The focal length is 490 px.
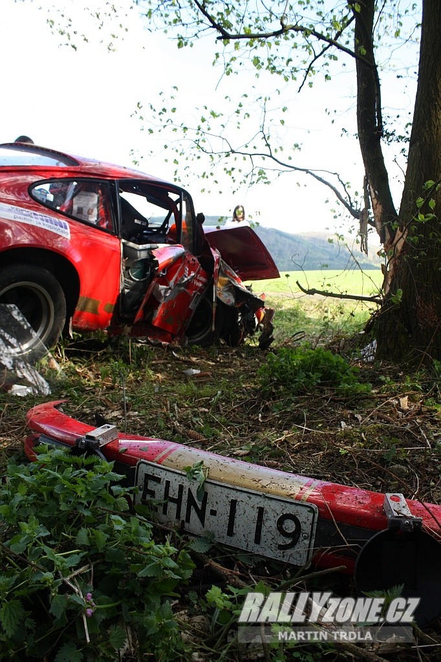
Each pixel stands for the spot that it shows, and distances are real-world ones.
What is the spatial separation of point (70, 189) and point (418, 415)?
345 centimetres

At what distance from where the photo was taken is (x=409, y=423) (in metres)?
3.10

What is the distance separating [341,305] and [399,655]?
4.28 meters

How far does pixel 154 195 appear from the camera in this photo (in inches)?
224

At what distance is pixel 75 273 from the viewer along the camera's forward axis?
4402 mm

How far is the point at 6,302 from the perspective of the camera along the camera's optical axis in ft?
13.4

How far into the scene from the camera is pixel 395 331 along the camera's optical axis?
4258 millimetres

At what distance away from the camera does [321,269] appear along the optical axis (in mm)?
5414

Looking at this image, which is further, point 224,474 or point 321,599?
point 224,474

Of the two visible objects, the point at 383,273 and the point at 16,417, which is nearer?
the point at 16,417

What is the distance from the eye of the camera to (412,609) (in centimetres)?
160

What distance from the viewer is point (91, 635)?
1.42 meters

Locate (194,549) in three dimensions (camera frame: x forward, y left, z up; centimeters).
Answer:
(186, 10, -83)

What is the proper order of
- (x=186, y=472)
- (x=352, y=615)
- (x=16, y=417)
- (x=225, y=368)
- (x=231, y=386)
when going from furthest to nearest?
(x=225, y=368) > (x=231, y=386) > (x=16, y=417) > (x=186, y=472) > (x=352, y=615)

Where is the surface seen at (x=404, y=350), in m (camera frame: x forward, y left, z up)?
(4.16, -1.56, -0.16)

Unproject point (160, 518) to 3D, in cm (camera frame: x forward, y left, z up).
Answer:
(203, 25, -78)

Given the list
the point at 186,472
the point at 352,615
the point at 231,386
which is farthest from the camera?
the point at 231,386

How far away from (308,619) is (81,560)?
761 mm

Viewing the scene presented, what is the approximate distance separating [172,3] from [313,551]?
7203mm

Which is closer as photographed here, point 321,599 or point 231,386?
point 321,599

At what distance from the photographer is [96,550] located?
1626 millimetres

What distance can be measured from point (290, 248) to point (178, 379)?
22212 millimetres

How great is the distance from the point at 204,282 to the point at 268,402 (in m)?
2.33
